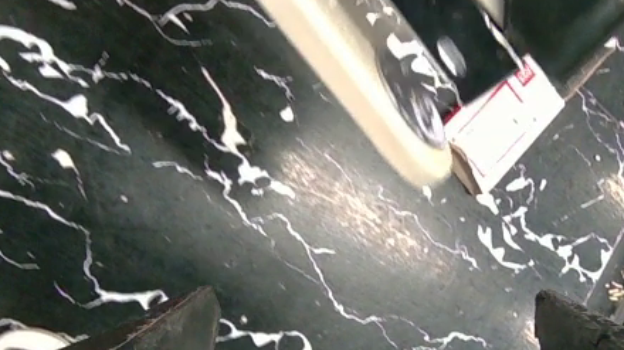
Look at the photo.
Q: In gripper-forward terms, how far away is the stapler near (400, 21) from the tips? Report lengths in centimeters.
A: ~16.2 cm.
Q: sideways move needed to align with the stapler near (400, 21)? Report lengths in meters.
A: 0.011 m right.
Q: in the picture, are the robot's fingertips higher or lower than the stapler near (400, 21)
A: Lower.
